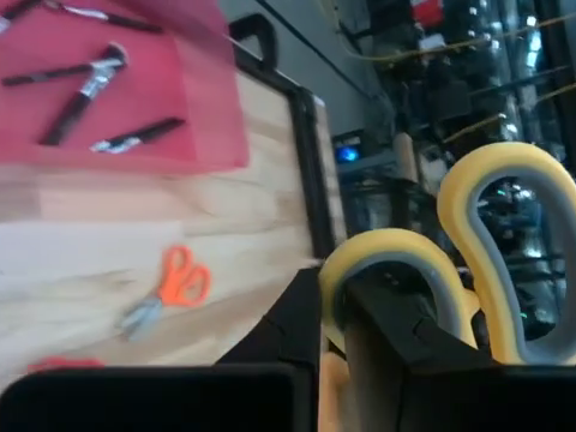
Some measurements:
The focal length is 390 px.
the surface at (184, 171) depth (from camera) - 0.44 m.
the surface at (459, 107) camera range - 4.06 m.
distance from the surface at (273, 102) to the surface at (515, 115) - 3.96 m.
